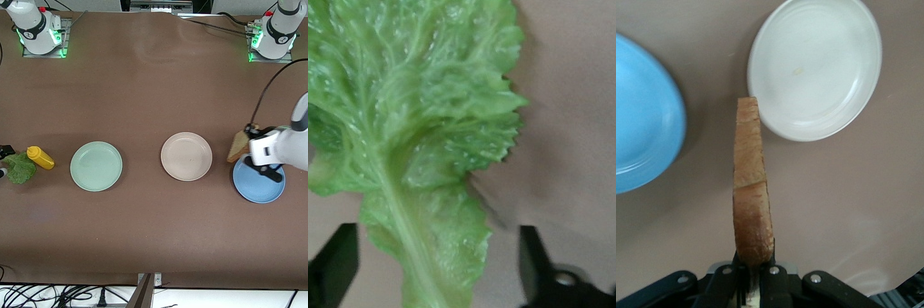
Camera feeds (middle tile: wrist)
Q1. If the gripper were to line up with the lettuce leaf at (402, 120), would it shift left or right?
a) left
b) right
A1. a

